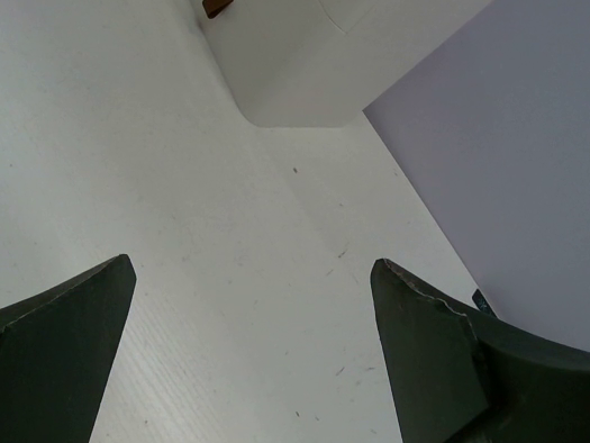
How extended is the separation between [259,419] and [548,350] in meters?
0.32

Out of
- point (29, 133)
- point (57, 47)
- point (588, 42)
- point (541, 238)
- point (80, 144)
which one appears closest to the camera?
point (29, 133)

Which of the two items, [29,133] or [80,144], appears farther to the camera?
[80,144]

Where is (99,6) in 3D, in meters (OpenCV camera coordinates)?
(-0.204, -0.224, 0.443)

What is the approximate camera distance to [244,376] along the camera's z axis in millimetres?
363

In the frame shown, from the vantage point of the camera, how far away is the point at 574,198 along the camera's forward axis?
56.6 centimetres

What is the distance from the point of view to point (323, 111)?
549mm

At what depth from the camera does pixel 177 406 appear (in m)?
0.32

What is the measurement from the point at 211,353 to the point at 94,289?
0.25 meters

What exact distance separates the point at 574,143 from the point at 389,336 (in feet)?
1.75

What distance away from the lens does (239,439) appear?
33.6 centimetres

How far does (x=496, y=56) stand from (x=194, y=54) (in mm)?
374

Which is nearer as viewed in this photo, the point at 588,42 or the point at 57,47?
the point at 57,47

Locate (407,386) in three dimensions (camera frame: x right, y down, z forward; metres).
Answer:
(0.029, 0.043, 0.116)

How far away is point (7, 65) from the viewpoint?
350 mm

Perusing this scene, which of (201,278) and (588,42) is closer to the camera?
(201,278)

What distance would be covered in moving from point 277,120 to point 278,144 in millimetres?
28

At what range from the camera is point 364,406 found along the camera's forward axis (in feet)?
1.40

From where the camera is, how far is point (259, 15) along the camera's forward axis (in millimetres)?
459

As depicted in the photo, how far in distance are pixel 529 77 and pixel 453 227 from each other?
0.23 m

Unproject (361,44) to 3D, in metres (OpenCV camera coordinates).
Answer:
(0.066, -0.177, 0.442)

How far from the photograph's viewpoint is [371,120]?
0.69 meters

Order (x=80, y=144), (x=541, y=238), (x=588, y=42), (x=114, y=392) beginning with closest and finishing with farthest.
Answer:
(x=114, y=392)
(x=80, y=144)
(x=588, y=42)
(x=541, y=238)
